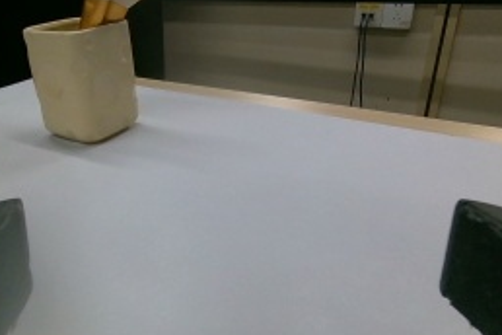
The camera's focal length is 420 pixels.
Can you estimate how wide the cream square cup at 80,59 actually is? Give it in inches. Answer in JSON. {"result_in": 3.7}
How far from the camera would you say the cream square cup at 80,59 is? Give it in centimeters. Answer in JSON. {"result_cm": 37.8}
